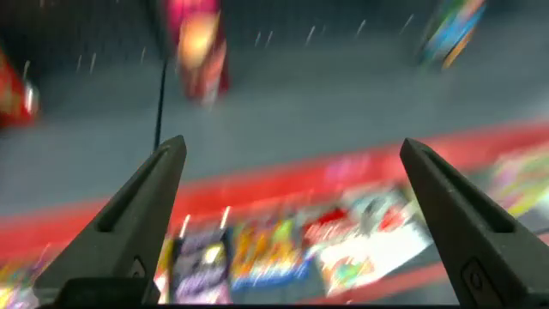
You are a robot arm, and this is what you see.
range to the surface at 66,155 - 0.305 m.
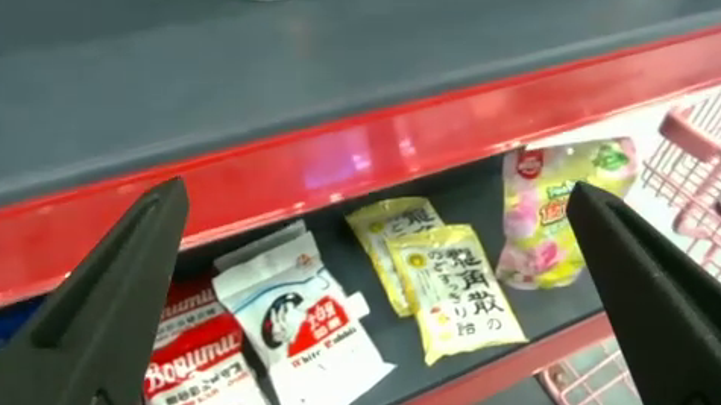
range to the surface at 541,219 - 0.619 m.
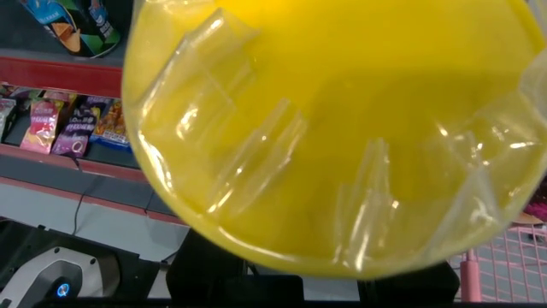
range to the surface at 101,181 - 1.214 m.
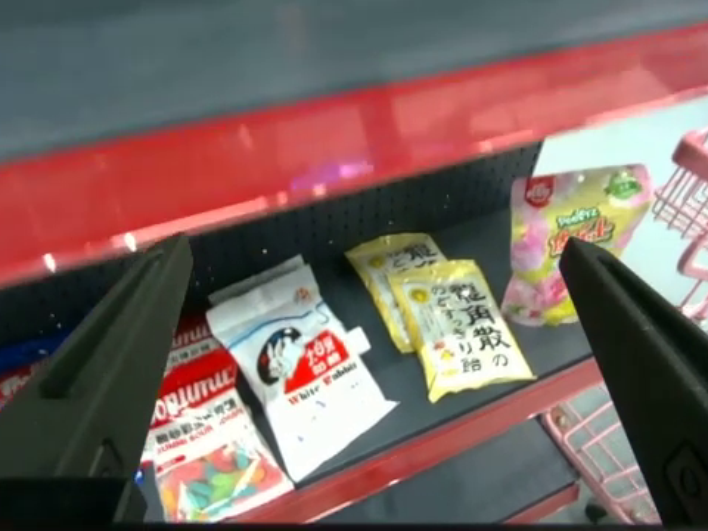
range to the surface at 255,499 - 0.482 m.
